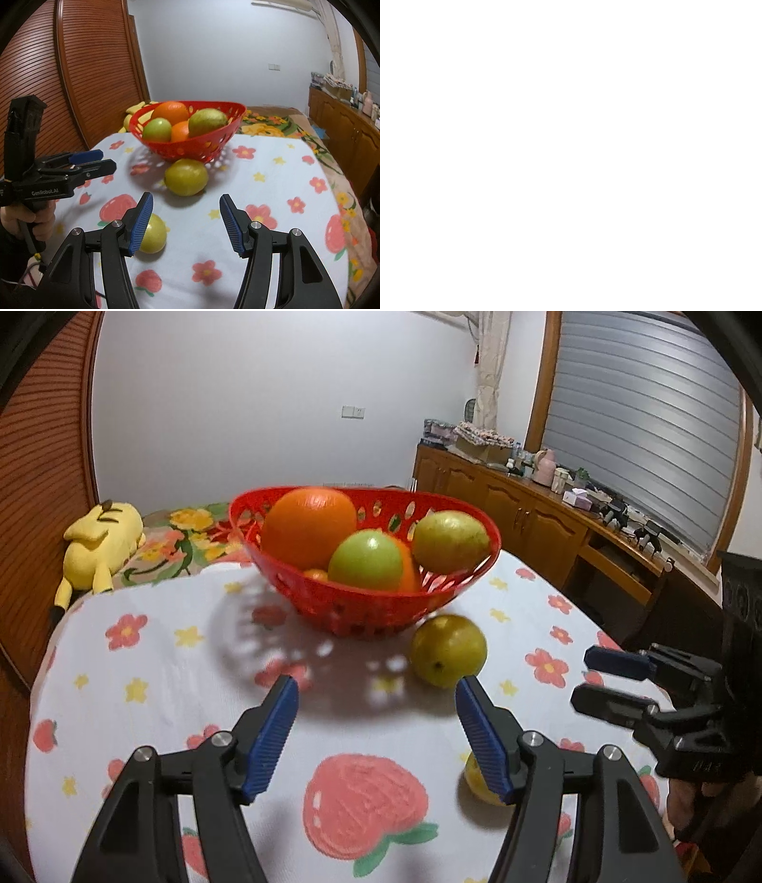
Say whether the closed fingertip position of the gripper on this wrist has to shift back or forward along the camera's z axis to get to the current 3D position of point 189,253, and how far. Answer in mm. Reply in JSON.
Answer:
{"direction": "forward", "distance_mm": 28}

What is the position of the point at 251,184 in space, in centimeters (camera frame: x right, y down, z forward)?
(11.3, 4.7, 23.5)

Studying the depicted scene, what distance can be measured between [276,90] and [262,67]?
38.9 centimetres

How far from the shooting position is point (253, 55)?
4.732ft

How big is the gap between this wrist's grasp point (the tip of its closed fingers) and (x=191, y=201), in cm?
10.5

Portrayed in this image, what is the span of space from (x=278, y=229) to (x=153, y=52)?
8.005 ft

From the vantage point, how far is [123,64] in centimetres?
95.7

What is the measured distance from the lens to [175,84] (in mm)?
2053

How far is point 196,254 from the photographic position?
0.509 ft

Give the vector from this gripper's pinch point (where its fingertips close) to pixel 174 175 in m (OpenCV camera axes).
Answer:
(-0.017, -0.011, 0.079)

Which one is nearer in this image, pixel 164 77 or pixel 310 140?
pixel 310 140

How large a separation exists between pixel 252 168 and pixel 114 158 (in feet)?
1.132

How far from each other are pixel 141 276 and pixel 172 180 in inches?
5.71

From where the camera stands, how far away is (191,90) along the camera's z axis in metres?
2.044

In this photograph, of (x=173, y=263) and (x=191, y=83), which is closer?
(x=173, y=263)

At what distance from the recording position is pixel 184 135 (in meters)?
0.259

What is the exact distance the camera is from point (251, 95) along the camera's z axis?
1.806m

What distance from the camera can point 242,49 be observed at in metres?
1.449

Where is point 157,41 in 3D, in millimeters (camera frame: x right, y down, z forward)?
(-427, -1734, 1658)

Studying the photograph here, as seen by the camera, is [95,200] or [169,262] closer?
[169,262]

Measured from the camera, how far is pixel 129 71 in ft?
3.442

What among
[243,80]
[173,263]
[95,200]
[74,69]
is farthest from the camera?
[243,80]

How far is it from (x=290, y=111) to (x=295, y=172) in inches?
49.68

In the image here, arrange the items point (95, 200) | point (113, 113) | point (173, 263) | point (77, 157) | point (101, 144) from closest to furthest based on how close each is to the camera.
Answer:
point (173, 263), point (77, 157), point (95, 200), point (101, 144), point (113, 113)

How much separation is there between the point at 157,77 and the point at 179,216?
7.626ft

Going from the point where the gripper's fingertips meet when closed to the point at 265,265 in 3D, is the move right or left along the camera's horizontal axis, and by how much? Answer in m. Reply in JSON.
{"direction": "right", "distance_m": 0.034}

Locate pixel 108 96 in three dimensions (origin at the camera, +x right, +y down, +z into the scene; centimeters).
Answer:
(-56.0, -43.7, 88.8)
